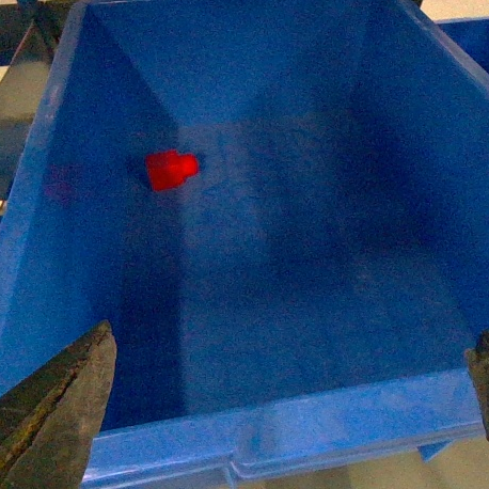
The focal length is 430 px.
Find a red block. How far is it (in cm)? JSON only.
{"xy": [171, 169], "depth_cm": 50.1}
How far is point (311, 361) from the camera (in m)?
0.361
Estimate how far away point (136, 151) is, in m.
0.530
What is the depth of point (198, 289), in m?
0.414
